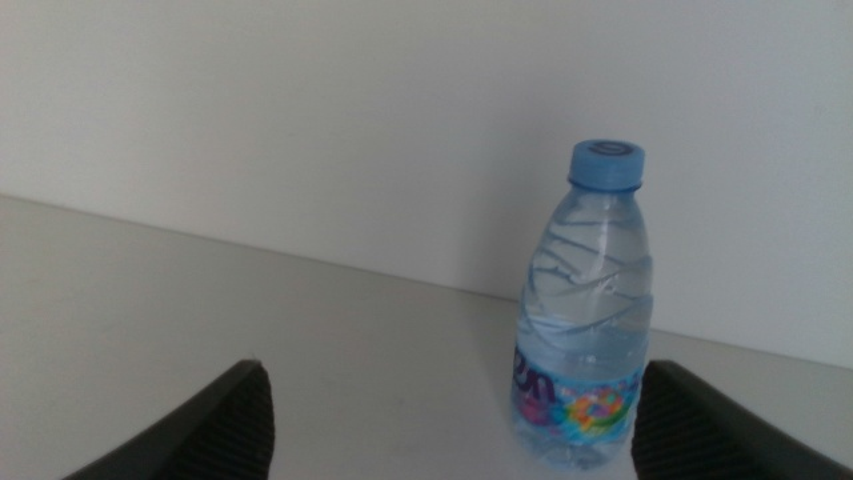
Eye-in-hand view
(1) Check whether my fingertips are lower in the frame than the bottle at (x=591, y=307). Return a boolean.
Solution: true
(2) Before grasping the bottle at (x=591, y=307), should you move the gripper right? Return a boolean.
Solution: true
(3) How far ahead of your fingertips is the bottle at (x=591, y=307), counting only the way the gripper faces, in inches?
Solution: approx. 6.2 inches
